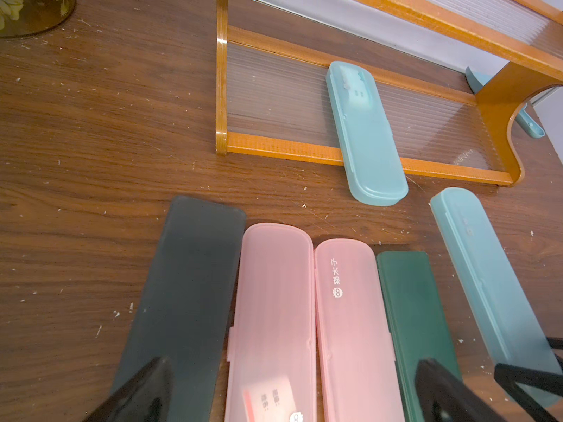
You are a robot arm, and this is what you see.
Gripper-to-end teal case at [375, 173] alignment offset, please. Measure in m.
0.090 to the right / 0.012 up
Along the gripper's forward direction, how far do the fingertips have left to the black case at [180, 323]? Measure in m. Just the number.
0.070
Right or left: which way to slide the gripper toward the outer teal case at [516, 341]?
right
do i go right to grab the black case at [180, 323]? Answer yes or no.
no
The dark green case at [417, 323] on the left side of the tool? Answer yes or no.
no
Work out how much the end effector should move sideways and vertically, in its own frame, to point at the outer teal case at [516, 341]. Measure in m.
0.209 to the right / 0.108 down
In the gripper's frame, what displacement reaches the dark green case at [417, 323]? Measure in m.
0.124 to the right / 0.111 down / 0.120 forward
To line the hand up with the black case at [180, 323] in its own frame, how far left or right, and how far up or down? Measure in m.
0.094 to the left / 0.057 down
